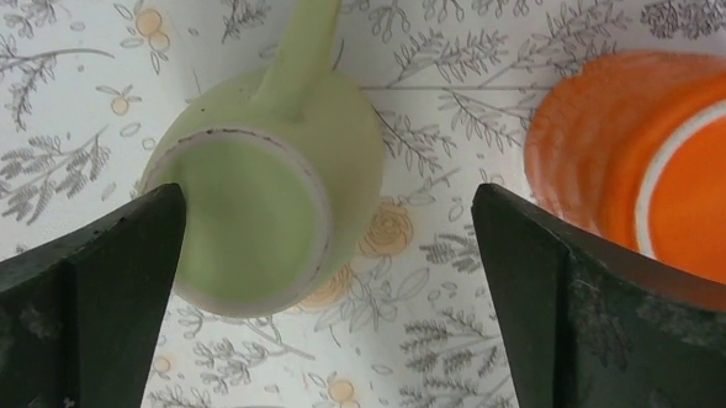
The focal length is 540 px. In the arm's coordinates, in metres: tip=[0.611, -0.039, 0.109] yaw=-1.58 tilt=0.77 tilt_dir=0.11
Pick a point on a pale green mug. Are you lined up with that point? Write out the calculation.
Pale green mug: at (270, 150)
Where the gripper would land if lowered straight down: (328, 194)
Error right in the picture: about -0.013 m
Error up in the picture: about 0.015 m
Picture right, in the arm's axes = (cos(yaw), sin(yaw)) = (cos(-1.58), sin(-1.58)) = (-0.009, -1.000)
Picture up, in the arm's axes = (-sin(yaw), cos(yaw)) = (1.000, -0.009)
Move = error right * picture right + error up * picture up = -0.013 * (-0.009, -1.000) + 0.015 * (1.000, -0.009) = (0.015, 0.013) m
Target = tip + move = (0.611, -0.039) + (0.015, 0.013) = (0.626, -0.026) m
Distance to move = sqrt(0.015^2 + 0.013^2) = 0.01985 m
Lined up (within 0.02 m)? 0.01985 < 0.02, so yes
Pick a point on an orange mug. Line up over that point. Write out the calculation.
Orange mug: at (687, 147)
Where the gripper would land if lowered straight down: (328, 194)
Error right in the picture: about 0.100 m
Error up in the picture: about 0.013 m
Picture right, in the arm's axes = (cos(yaw), sin(yaw)) = (cos(-1.58), sin(-1.58)) = (-0.009, -1.000)
Picture up, in the arm's axes = (-sin(yaw), cos(yaw)) = (1.000, -0.009)
Move = error right * picture right + error up * picture up = 0.100 * (-0.009, -1.000) + 0.013 * (1.000, -0.009) = (0.012, -0.100) m
Target = tip + move = (0.611, -0.039) + (0.012, -0.100) = (0.623, -0.139) m
Distance to move = sqrt(0.012^2 + (-0.100)^2) = 0.101 m
Already lined up (within 0.02 m)? 0.101 >= 0.02, so no
